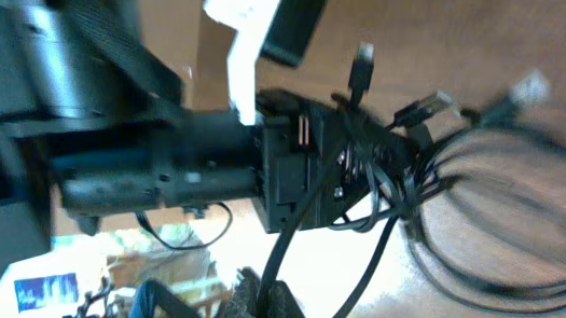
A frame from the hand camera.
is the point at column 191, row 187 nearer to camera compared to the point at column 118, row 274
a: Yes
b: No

a

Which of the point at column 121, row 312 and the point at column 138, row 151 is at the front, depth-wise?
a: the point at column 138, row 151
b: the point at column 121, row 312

a

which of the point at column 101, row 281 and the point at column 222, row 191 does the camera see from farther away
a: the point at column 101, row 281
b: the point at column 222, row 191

a

